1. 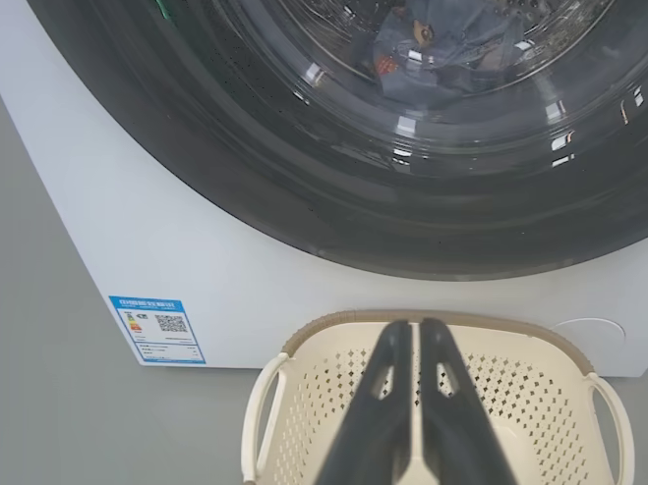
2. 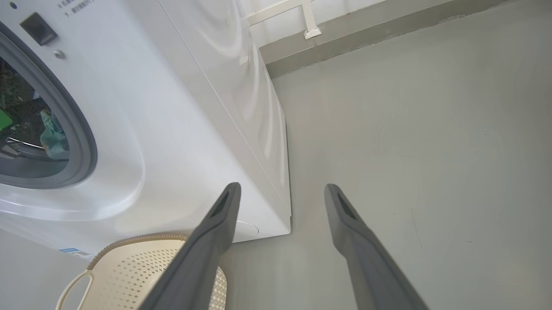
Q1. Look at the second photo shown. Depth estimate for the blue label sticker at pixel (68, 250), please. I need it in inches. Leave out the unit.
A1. 19.1

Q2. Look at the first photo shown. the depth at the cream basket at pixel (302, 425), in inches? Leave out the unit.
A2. 18.7

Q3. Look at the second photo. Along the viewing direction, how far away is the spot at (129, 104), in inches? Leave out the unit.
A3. 7.9

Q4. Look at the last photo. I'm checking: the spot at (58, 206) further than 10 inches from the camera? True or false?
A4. true

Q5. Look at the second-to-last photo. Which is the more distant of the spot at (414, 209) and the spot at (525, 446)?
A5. spot at (525, 446)

